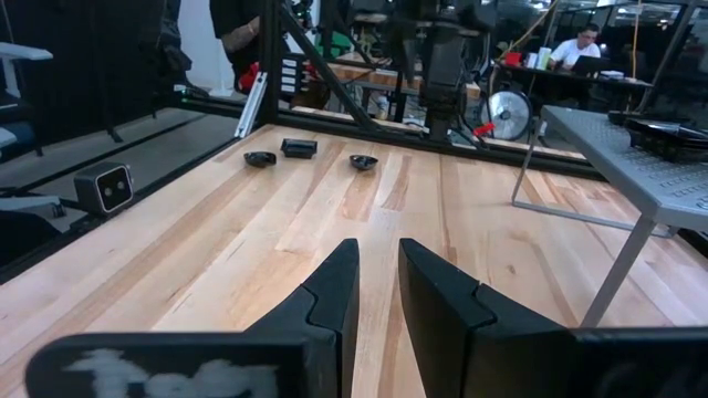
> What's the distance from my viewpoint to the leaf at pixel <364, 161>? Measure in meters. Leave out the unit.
0.61
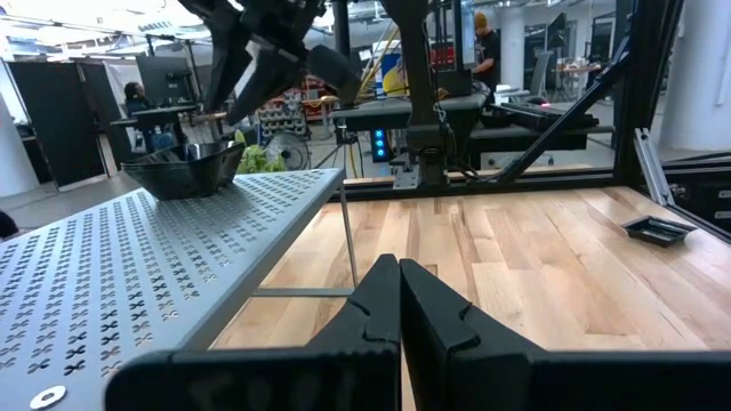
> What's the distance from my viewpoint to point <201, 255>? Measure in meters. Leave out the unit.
0.21
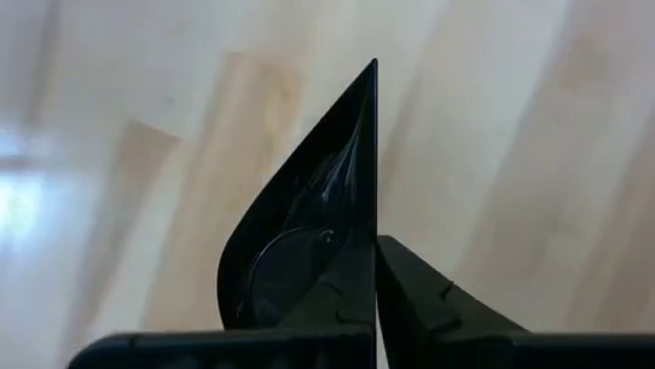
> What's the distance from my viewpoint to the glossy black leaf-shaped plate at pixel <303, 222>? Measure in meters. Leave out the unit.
0.12
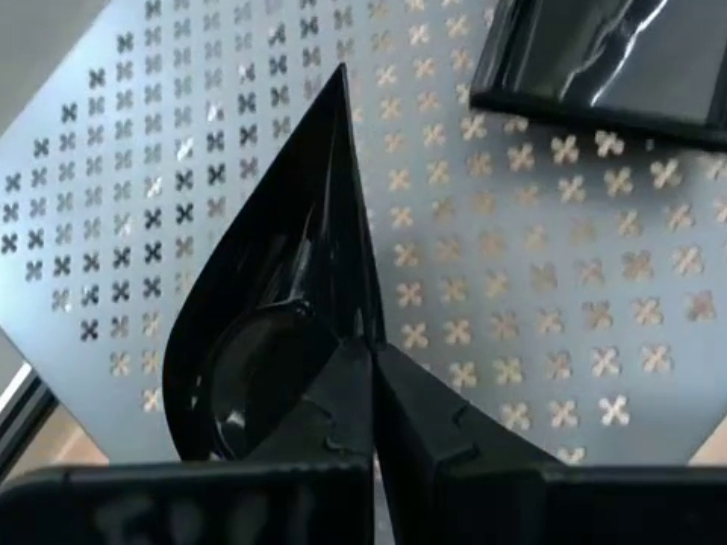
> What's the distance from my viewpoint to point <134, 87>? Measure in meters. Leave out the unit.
0.17
